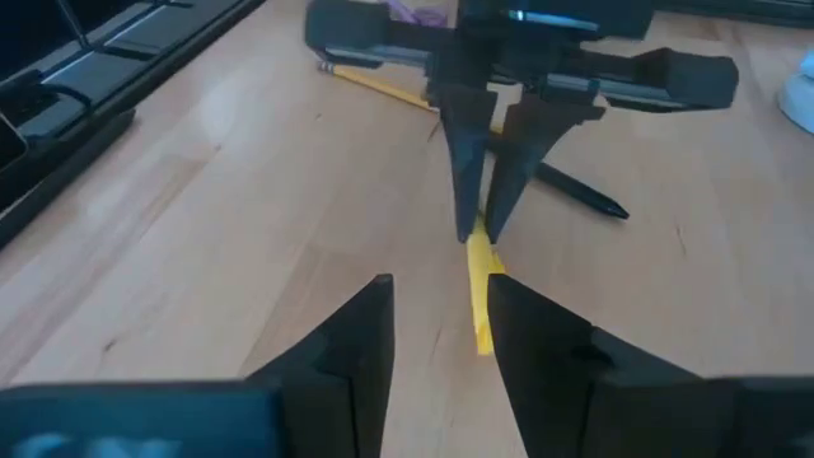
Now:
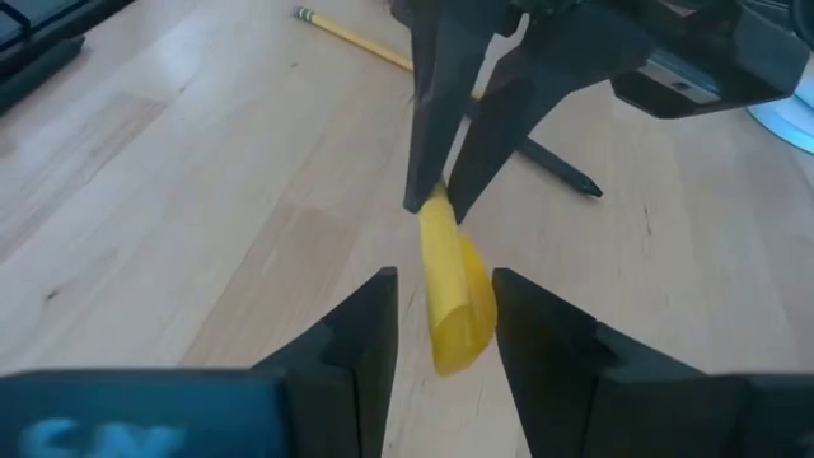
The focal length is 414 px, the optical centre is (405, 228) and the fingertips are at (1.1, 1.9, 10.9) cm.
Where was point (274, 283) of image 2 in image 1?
[308, 320]
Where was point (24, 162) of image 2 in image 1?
[87, 225]
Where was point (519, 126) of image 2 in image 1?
[528, 164]
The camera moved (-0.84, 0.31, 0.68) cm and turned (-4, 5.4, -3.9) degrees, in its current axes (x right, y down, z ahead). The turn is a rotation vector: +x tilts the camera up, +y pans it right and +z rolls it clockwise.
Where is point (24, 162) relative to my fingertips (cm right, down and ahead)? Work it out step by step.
Match in image 1: (87, 225)
Lens distortion: small
Corrected for the turn = (87, 225) rotated by (4, -5.4, 3.9) degrees = (20, 170)
Disparity in y = 170 - 162 = 8 px, too small to triangulate
Depth ≈ 20.9 cm
Right of the camera ≈ -19.5 cm
Down from the camera ≈ -3.4 cm
From the fingertips = (right, down, depth) - fingertips = (-19.5, -3.4, 20.9) - (1.1, 1.9, 10.9) = (-20.6, -5.3, 10.0) cm
If I closed now, would that point be between the fingertips? no
